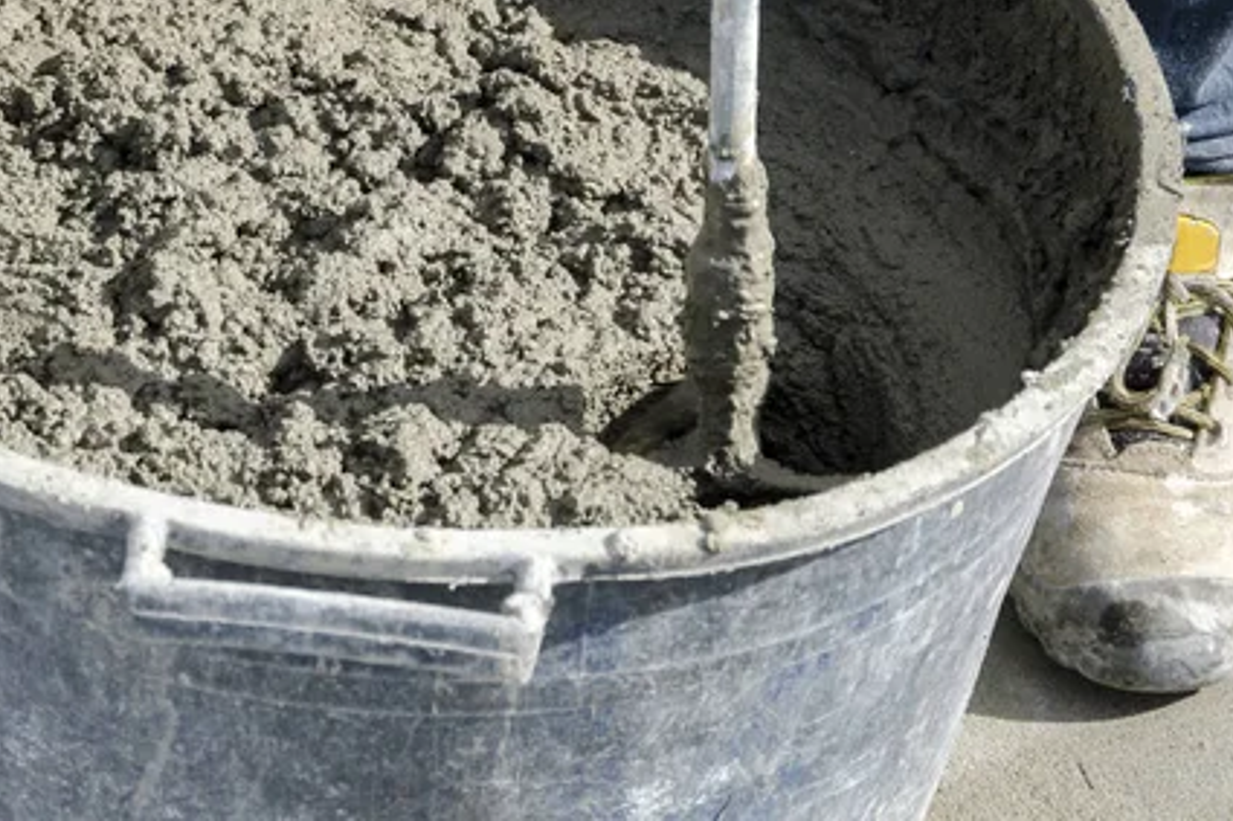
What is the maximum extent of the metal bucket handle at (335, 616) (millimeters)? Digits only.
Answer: 130
